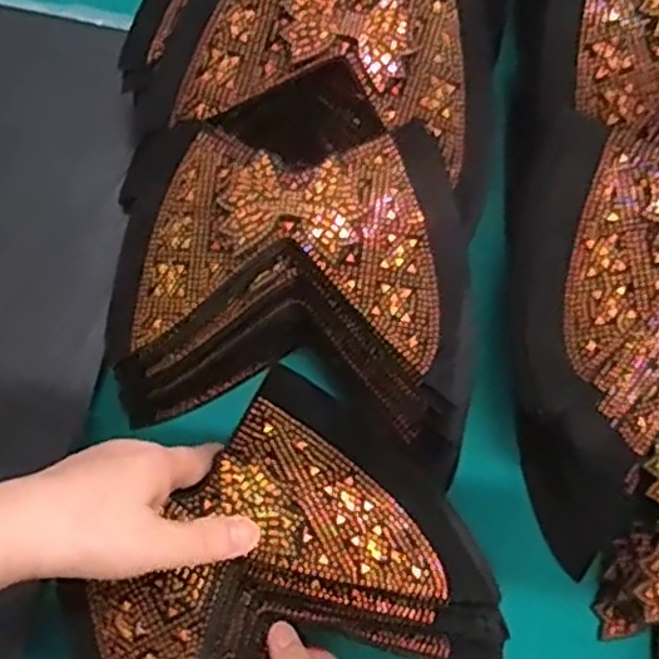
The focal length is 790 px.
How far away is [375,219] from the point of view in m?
0.45

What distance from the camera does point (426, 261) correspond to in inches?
17.73

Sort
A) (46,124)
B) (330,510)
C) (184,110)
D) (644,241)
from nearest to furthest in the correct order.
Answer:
(330,510), (644,241), (184,110), (46,124)

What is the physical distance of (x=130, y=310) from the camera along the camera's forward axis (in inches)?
18.16

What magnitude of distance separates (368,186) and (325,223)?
0.03 m

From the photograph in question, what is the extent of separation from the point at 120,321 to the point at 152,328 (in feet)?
0.08

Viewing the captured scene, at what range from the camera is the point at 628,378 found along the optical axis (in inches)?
18.31

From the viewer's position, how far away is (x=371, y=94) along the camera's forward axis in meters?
0.48

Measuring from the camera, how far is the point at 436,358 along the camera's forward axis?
0.45 meters

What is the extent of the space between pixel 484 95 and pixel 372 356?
0.603 ft

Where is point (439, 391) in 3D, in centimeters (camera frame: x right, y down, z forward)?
(6.1, 3.5, 44.3)

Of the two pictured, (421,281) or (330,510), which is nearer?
(330,510)

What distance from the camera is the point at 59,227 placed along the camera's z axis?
0.54 metres

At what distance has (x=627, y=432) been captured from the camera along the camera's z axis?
1.534 feet

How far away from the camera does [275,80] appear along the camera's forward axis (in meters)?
0.48

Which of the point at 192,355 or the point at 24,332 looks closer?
the point at 192,355

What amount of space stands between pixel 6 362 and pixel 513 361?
341mm

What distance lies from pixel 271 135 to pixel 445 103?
11.6 cm

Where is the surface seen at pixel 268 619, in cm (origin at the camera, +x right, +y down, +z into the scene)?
(-3.4, 15.9, 42.4)

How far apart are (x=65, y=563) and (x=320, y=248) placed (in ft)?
0.69

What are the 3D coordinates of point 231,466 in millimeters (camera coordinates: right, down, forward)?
(-51, 70, 399)

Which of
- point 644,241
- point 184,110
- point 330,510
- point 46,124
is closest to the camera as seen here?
point 330,510
